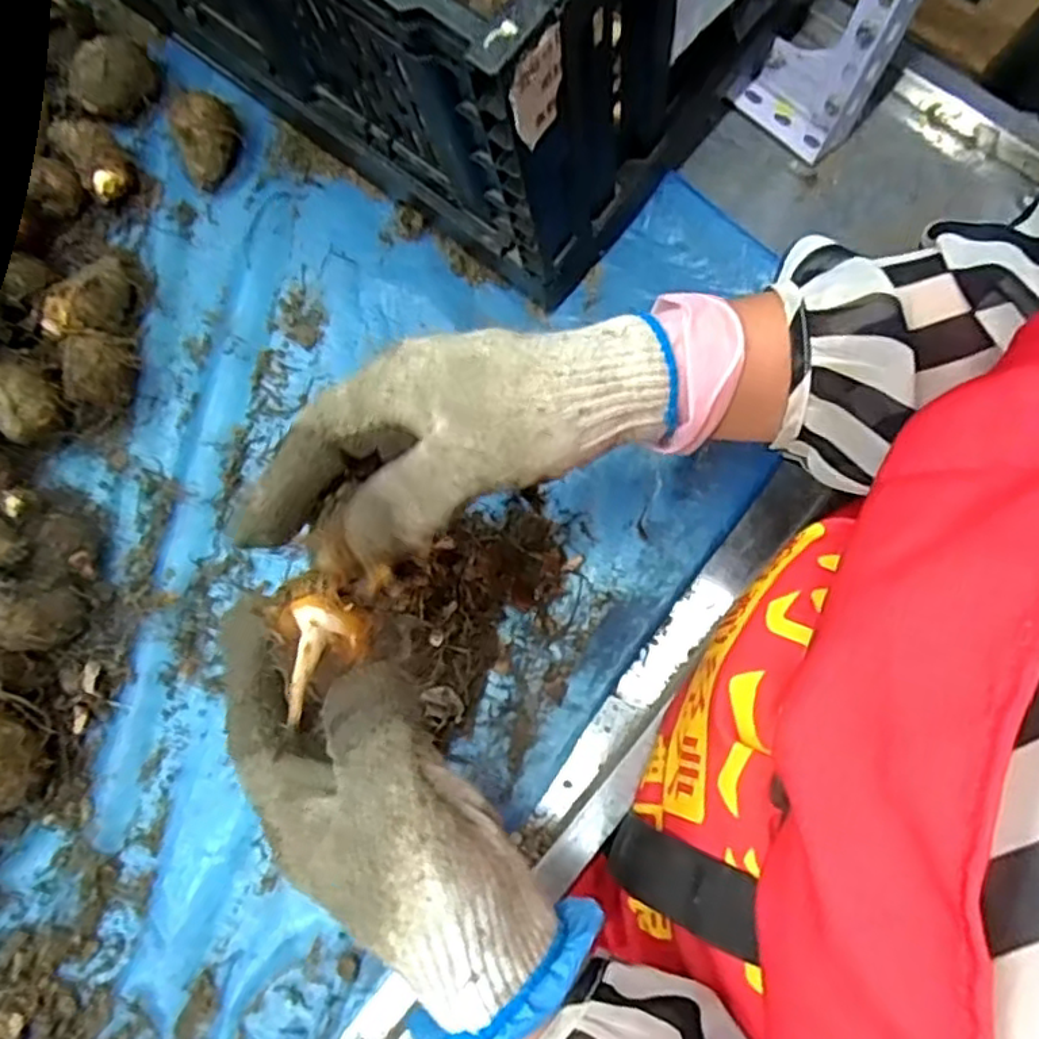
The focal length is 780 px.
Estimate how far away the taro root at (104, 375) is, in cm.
47.4
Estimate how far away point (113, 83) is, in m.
0.501
